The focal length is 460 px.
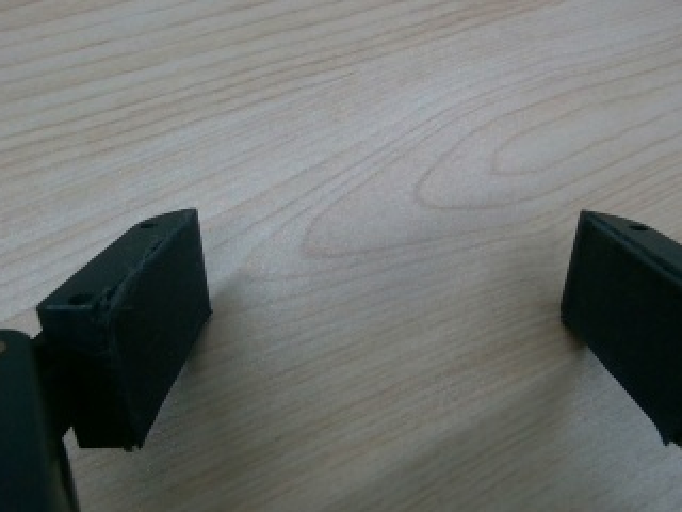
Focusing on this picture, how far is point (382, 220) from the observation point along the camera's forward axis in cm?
11.0

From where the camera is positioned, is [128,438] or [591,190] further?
[591,190]

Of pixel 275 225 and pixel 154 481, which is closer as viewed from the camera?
pixel 154 481

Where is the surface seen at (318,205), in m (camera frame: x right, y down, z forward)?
(-0.005, -0.012, 0.112)

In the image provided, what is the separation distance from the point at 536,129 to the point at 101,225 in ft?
0.37

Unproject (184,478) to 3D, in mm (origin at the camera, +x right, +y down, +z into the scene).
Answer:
(-30, 43, 90)

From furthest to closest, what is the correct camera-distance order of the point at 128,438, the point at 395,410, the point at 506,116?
the point at 506,116
the point at 395,410
the point at 128,438

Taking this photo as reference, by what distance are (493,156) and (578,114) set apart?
29 millimetres

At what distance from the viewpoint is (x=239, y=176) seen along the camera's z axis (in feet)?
0.38

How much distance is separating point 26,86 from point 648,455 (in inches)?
6.97

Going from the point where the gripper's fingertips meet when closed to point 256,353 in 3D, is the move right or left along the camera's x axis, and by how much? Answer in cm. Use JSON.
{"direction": "left", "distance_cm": 2.7}

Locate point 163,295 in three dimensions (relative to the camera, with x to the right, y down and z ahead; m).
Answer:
(-0.030, 0.007, 0.078)

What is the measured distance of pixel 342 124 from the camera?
4.81 inches

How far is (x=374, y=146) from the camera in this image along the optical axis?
119 millimetres

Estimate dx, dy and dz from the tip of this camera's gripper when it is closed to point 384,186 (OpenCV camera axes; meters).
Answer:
(0.002, -0.012, 0.007)

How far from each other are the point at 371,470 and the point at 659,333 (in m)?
0.06

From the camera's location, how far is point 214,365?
98 millimetres

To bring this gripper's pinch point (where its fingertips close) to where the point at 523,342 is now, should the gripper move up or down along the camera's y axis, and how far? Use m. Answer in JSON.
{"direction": "down", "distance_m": 0.023}

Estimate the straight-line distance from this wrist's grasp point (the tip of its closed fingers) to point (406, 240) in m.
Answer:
0.007

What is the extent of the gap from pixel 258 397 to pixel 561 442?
0.06 m

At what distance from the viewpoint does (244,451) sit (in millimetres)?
91

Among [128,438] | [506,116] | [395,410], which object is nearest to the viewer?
[128,438]

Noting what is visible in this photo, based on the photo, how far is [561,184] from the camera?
0.11 metres

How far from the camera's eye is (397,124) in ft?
0.40

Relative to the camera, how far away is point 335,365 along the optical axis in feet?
0.32
